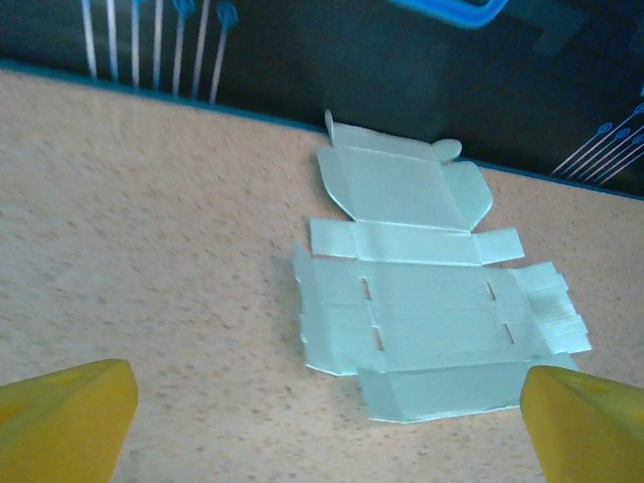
What depth would a depth sensor at the camera report for the point at <17, 198>? No need to be exact. Tell me briefly. Close to 27 cm.
Of the point at <277, 233> and the point at <16, 279>, is the latter farther from the camera? True or false? False.
Which lies at the greater depth: the point at <25, 197> or the point at <325, 229>? Tell me briefly. The point at <325, 229>, it's more distant.
In the actual world, the point at <17, 198> is how far from the point at <325, 229>? No need to be exact. Tell me briefly. They're about 23 cm apart.
